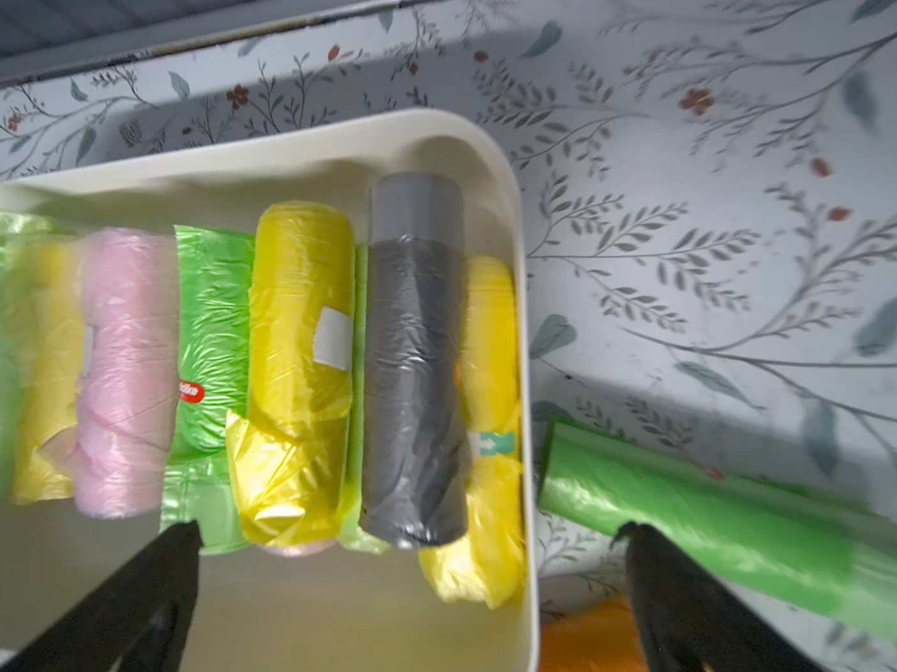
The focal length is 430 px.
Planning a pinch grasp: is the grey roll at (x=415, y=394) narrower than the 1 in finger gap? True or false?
false
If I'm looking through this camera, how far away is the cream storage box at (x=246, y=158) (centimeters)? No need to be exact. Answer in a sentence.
The cream storage box at (x=246, y=158) has a depth from the camera of 23 cm.
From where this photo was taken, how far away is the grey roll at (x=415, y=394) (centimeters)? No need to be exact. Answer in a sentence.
Along the camera's viewing axis, the grey roll at (x=415, y=394) is 17 cm out.
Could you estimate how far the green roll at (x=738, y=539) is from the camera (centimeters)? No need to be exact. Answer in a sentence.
The green roll at (x=738, y=539) is at a depth of 18 cm.
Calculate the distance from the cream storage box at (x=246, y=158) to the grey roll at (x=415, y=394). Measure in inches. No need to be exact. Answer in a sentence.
Measured in 3D, the distance from the cream storage box at (x=246, y=158) to the grey roll at (x=415, y=394) is 6 in.
